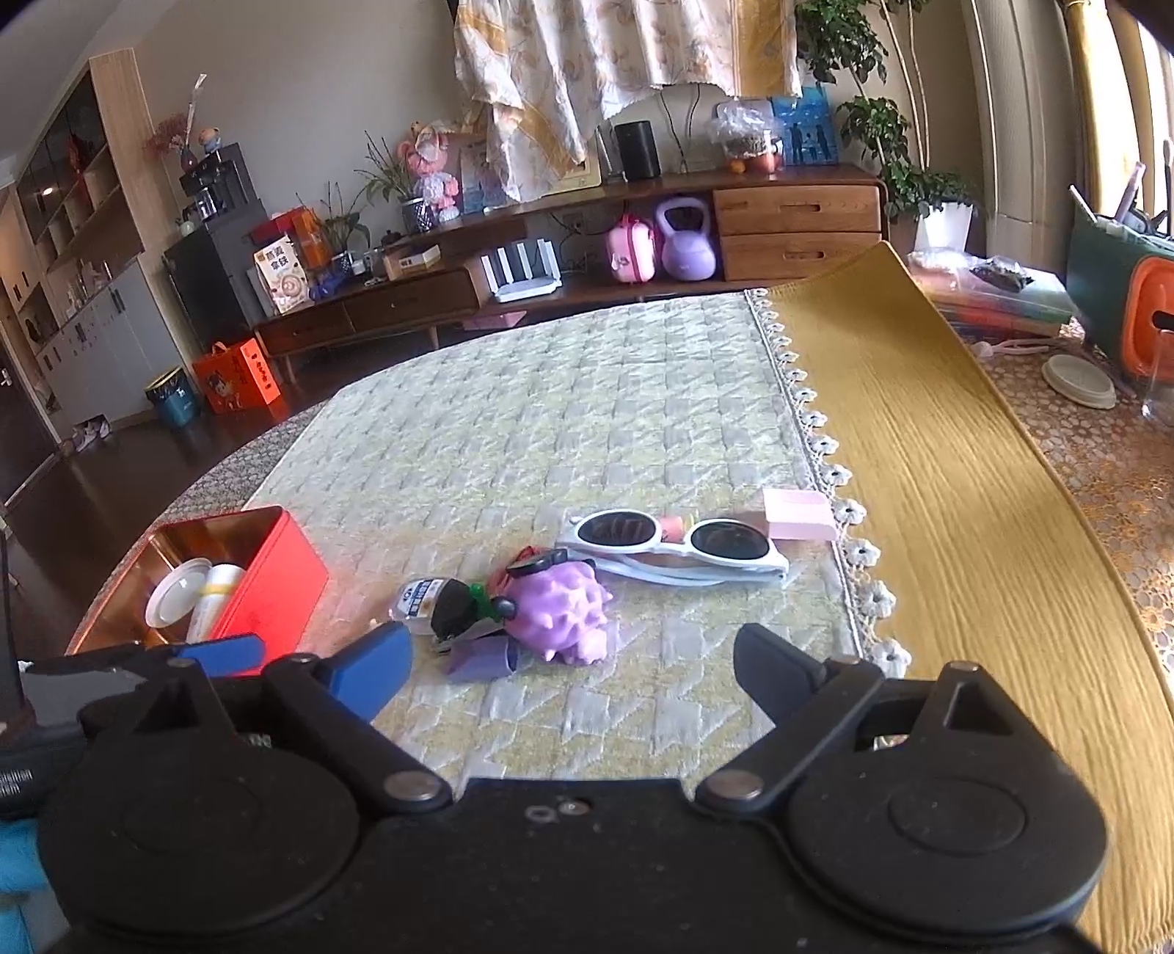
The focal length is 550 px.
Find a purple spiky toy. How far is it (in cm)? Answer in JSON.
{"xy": [560, 617], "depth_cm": 24.3}
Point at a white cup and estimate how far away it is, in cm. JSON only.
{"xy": [221, 581], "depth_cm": 30.4}
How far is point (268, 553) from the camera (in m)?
0.303
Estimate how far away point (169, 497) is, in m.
1.760
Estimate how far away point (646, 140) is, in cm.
149.3
